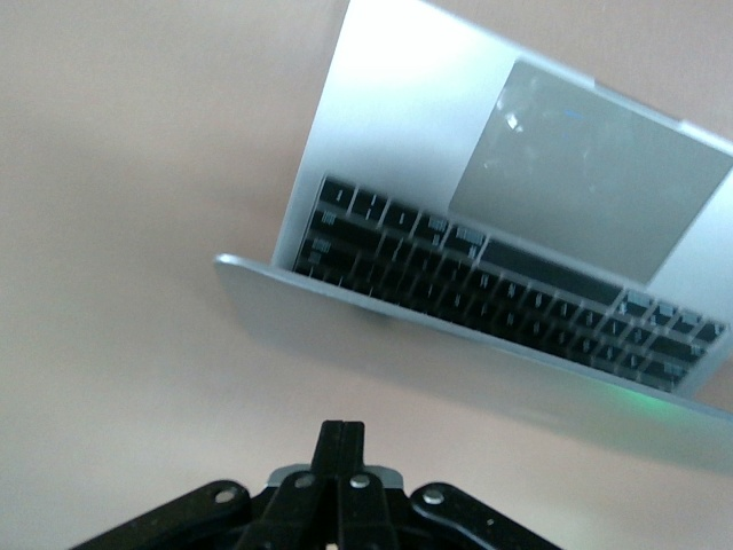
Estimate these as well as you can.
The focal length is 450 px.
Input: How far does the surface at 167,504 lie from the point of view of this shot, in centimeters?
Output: Roughly 10.6 cm.
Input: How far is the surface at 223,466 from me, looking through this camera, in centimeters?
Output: Roughly 35.2 cm.
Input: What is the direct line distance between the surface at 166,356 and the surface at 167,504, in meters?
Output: Roughly 0.218 m.
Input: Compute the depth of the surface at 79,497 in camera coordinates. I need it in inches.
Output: Roughly 14.6 in.
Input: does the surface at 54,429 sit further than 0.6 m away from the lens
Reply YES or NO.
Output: NO.
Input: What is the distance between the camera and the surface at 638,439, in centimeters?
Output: Roughly 33.2 cm.
